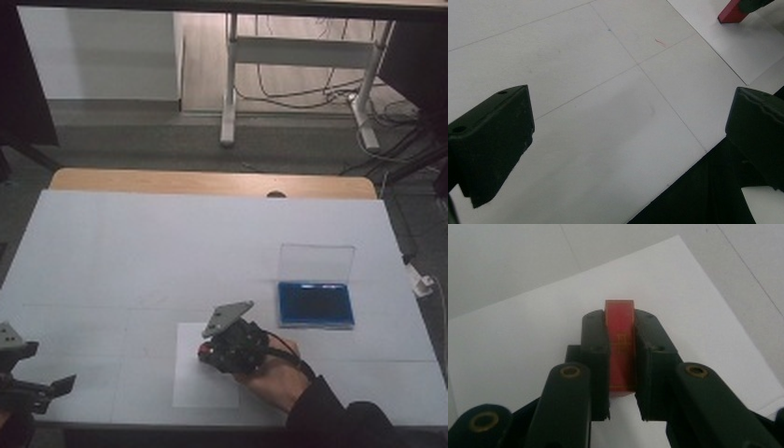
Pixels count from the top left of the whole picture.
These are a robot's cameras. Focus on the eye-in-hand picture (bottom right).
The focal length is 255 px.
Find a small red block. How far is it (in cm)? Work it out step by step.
Pixel: (620, 344)
Opposite edges: (619, 299), (621, 392)
Span in pixels = sqrt((621 - 619)^2 + (392 - 299)^2) = 93 px
Actual span: about 3.4 cm
Depth = focal length * actual span / span in pixels = 255 * 3.4 / 93 = 9.3 cm
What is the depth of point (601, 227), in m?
0.159
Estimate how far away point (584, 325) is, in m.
0.095
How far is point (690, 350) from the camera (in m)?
0.130
